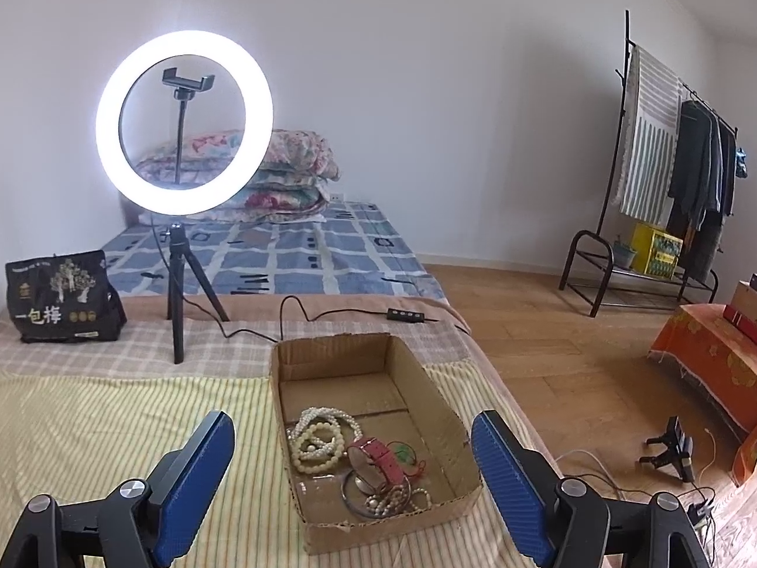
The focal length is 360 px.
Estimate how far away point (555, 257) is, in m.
1.939
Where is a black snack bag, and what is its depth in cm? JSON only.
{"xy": [62, 300], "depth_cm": 46.1}
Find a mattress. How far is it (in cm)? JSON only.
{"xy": [352, 252], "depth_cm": 101.9}
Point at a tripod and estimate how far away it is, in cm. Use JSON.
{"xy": [185, 88], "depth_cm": 35.1}
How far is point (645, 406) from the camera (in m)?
0.941
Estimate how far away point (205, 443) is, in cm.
9.3
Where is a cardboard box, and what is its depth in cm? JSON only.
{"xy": [367, 376], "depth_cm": 48.8}
